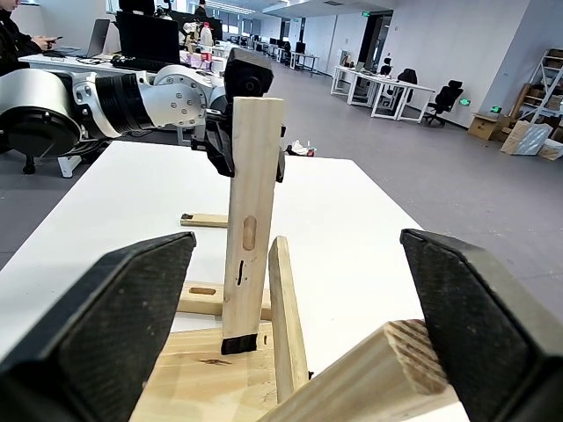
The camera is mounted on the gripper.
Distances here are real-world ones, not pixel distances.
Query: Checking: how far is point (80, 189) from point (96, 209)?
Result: 0.088 meters
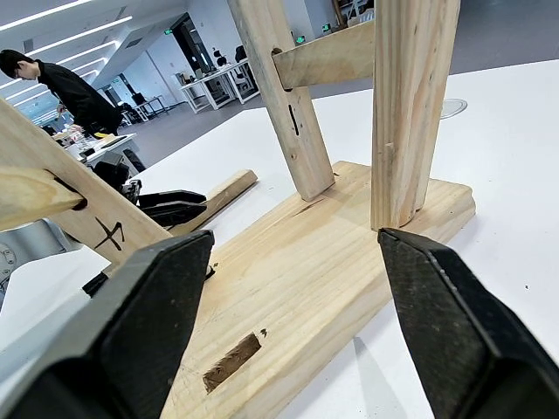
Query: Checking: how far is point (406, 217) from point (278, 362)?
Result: 0.114 meters
